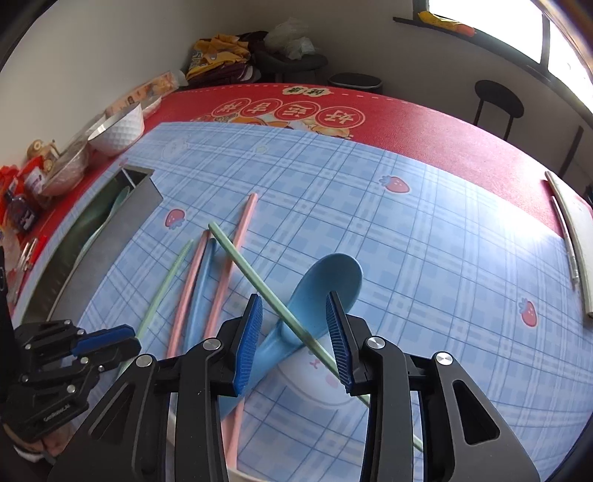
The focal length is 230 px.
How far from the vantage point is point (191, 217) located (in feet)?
0.686

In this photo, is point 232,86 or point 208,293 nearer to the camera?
point 208,293

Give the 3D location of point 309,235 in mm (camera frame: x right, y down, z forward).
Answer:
(13, -9, 180)

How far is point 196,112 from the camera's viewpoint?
39.1cm

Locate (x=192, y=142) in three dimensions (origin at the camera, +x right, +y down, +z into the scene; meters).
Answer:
(-0.155, -0.162, 0.304)

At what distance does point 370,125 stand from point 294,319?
275mm

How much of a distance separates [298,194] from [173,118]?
0.408 m

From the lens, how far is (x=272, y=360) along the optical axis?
0.118 metres

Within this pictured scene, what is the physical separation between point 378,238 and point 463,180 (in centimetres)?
14.6

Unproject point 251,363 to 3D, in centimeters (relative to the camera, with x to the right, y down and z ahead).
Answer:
(-1.7, 4.9, 8.6)

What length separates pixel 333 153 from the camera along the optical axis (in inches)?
9.38

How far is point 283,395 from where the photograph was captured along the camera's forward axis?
117 millimetres

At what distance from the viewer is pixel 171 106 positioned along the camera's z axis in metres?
0.469

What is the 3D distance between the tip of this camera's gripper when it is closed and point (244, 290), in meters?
0.048

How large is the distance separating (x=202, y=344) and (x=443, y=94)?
1.169 m

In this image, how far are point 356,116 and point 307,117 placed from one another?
73 mm

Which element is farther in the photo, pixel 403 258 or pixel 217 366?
pixel 403 258

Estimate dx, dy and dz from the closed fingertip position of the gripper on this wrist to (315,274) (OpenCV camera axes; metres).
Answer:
(0.013, -0.019, 0.013)

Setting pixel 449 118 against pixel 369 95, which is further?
pixel 369 95

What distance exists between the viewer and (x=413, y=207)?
7.23 inches

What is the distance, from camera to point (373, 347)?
0.074 meters

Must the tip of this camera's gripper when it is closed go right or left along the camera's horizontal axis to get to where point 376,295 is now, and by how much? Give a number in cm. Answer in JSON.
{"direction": "right", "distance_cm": 5.6}

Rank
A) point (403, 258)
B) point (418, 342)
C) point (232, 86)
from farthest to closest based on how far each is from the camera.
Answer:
point (232, 86) > point (403, 258) > point (418, 342)

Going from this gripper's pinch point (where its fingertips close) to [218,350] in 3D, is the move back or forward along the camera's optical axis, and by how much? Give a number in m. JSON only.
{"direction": "back", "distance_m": 0.055}

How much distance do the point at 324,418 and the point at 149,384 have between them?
0.101 meters

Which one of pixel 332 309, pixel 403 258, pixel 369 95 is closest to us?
pixel 332 309

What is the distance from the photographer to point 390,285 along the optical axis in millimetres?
148
